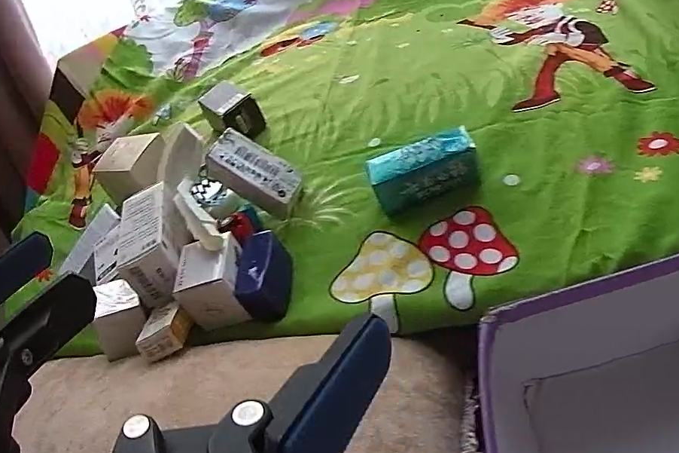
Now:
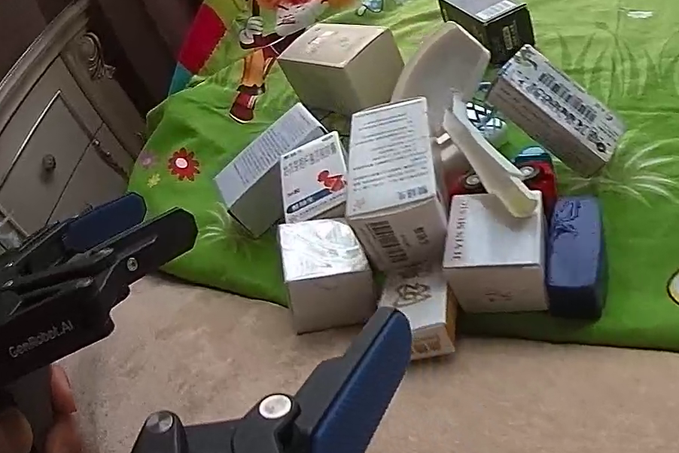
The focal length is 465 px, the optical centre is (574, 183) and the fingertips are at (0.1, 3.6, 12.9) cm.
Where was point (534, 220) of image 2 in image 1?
[222, 252]
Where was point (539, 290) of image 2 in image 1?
[235, 302]
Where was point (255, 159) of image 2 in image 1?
[82, 251]
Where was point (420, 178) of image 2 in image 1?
[154, 234]
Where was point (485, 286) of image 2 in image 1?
[202, 304]
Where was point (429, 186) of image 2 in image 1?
[157, 238]
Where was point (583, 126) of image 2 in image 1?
[267, 180]
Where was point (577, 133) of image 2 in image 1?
[263, 187]
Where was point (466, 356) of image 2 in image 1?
[188, 354]
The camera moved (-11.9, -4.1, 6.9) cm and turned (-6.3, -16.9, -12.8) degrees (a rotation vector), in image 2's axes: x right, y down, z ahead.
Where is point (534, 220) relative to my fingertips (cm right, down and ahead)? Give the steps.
Match in image 1: (222, 252)
Lens distortion: too large to triangulate
Depth by eye ≈ 19.4 cm
Right of the camera = (x - centre x) · depth / focal length = (534 - 574) · 19.4 / 465 = -1.7 cm
Down from the camera = (y - centre y) · depth / focal length = (220 - 183) · 19.4 / 465 = 1.5 cm
Offset = (right, down, depth) - fingertips = (-1.7, 1.5, 19.4) - (0.1, 3.6, 12.9) = (-1.8, -2.1, 6.5) cm
Is that point where the fingertips would close? no
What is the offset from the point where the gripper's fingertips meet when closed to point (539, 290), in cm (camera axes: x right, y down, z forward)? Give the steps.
Match in image 1: (235, 302)
Lens distortion: too large to triangulate
Depth by eye ≈ 19.1 cm
Right of the camera = (x - centre x) · depth / focal length = (539 - 574) · 19.1 / 465 = -1.4 cm
Down from the camera = (y - centre y) · depth / focal length = (290 - 183) · 19.1 / 465 = 4.4 cm
Offset = (right, down, depth) - fingertips = (-1.4, 4.4, 19.1) - (0.1, 3.6, 12.9) = (-1.5, 0.8, 6.2) cm
Is that point where the fingertips would close? no
